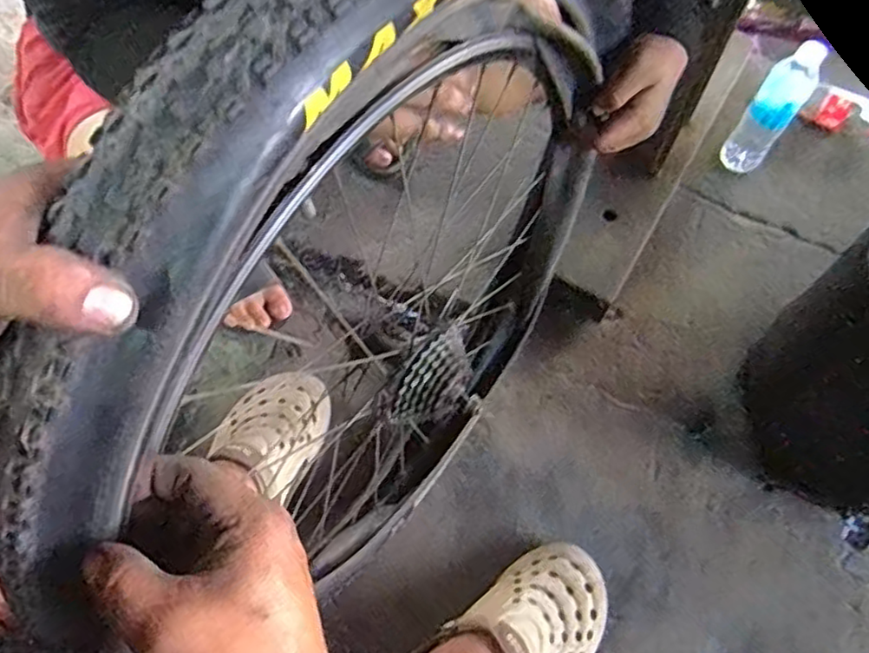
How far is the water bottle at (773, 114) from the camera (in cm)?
94.3
